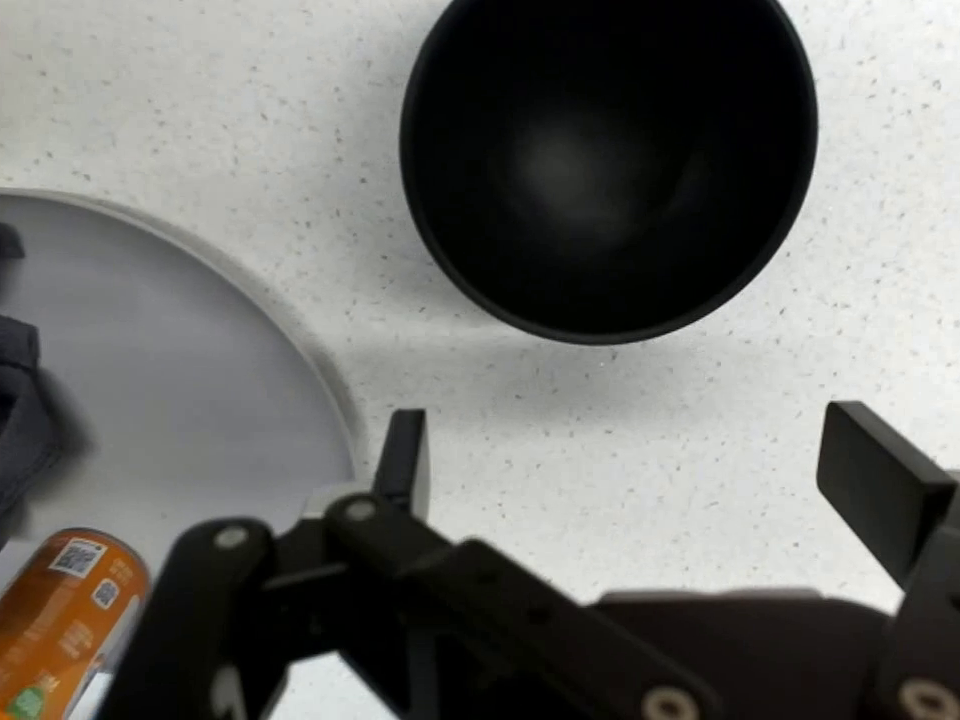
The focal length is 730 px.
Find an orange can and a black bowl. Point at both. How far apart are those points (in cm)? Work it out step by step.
Orange can: pixel (16, 671), depth ≈ 30.0 cm
Black bowl: pixel (612, 116), depth ≈ 26.4 cm
Gap in the image plane ≈ 32.2 cm
Depth gap = 30.0 − 26.4 = 3.6 cm
Distance = √(gap in the image plane² + depth gap²) = √(32.2² + 3.6²) = 32.4 cm
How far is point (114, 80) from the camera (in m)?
0.276
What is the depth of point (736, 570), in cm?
36.0
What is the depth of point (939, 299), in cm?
29.3
